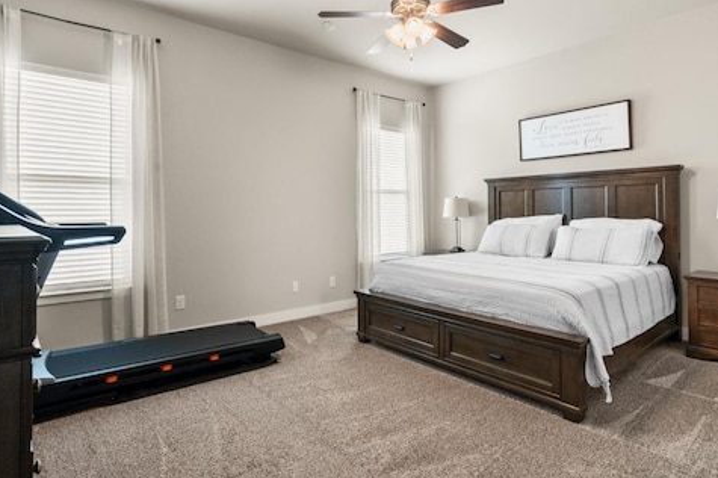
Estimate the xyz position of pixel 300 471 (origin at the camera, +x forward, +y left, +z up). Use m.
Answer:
(2.03, 0.27, -1.07)

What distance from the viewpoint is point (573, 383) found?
2378 millimetres

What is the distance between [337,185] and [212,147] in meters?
1.50

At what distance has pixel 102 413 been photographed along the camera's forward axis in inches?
105

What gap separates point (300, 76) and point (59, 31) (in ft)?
7.08

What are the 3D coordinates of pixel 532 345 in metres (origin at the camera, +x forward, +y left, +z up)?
(2.59, -1.07, -0.65)

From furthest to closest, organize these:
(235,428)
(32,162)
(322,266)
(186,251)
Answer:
(322,266) → (186,251) → (32,162) → (235,428)

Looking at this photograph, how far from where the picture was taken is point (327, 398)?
2.80 metres

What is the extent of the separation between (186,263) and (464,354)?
2.63 m

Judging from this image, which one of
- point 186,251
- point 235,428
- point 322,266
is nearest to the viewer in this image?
point 235,428

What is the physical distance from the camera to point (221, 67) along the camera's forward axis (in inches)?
166

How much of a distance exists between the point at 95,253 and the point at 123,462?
6.48ft

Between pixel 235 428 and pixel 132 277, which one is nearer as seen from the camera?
pixel 235 428

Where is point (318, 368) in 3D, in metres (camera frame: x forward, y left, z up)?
(3.31, 0.30, -0.98)

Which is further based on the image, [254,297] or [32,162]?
[254,297]

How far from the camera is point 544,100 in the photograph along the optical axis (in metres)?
4.76

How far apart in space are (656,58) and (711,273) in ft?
6.68

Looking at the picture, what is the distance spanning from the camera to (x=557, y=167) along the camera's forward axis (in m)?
4.68

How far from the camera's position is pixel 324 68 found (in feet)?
16.2

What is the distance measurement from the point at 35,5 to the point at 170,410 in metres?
3.18

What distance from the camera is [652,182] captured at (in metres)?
3.87

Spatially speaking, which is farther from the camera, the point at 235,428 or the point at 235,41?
the point at 235,41

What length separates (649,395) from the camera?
8.80 ft
